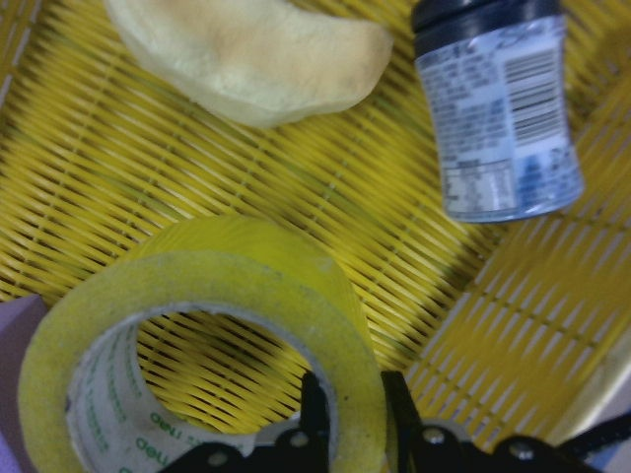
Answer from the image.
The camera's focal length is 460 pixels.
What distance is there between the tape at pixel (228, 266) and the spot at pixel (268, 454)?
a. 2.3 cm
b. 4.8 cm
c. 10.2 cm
b
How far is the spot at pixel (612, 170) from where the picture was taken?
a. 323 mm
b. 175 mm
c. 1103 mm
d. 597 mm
b
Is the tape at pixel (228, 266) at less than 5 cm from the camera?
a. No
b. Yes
a
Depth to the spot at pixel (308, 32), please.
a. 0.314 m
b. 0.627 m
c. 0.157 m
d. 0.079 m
c
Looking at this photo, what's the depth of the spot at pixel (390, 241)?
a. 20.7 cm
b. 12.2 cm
a
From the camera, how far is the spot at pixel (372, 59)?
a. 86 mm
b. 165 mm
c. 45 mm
b
